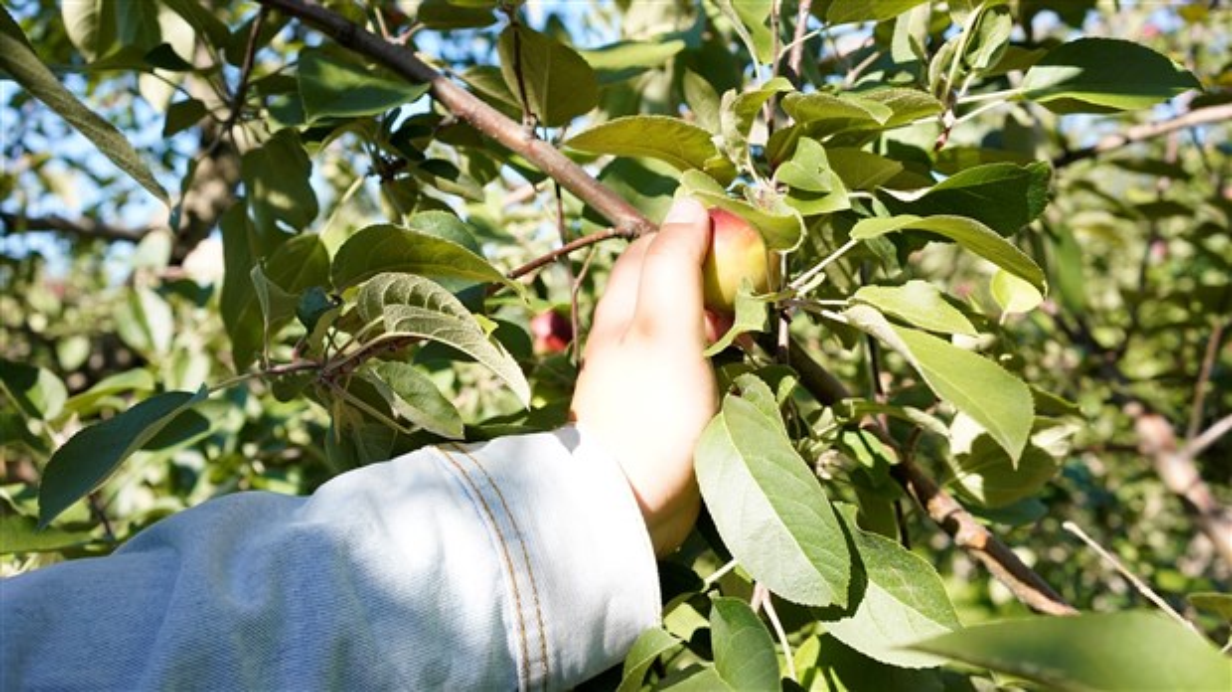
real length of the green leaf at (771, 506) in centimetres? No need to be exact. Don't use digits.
Eight centimetres.
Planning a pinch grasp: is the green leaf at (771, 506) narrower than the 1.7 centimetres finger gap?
No.
